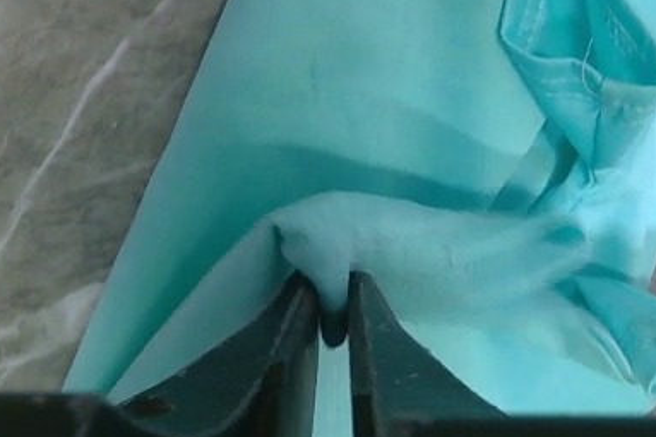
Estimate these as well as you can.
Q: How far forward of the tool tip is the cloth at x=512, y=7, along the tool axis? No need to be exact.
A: 9 cm
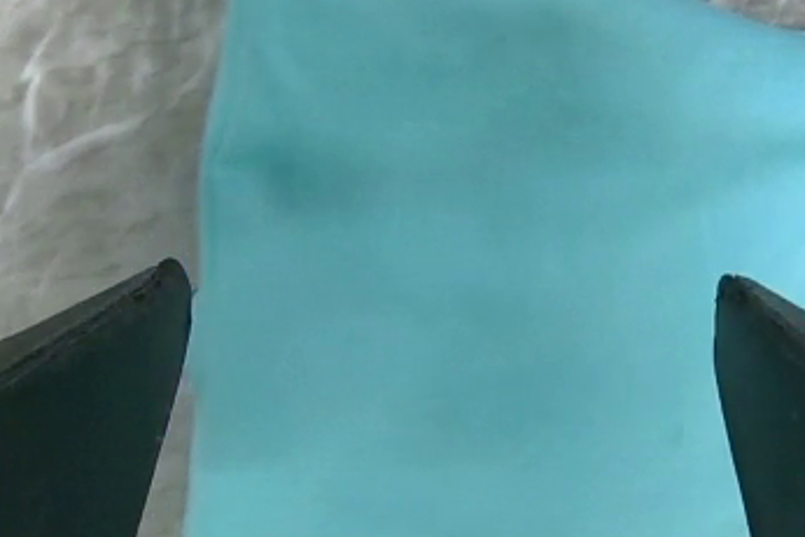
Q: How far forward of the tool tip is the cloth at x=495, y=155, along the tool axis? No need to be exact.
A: 8 cm
